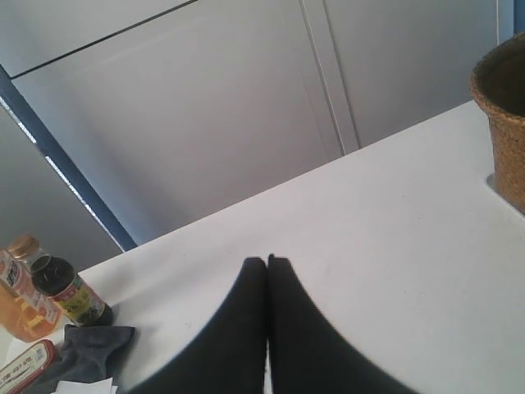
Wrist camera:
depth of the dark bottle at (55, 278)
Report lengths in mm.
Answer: 703 mm.
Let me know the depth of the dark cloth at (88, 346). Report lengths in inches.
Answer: 28.4 in.
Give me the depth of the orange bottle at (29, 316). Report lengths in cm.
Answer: 79.4 cm.
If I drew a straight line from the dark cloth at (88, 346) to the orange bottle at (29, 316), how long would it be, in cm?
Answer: 16.4 cm.
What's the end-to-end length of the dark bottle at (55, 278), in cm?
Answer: 22.1 cm.
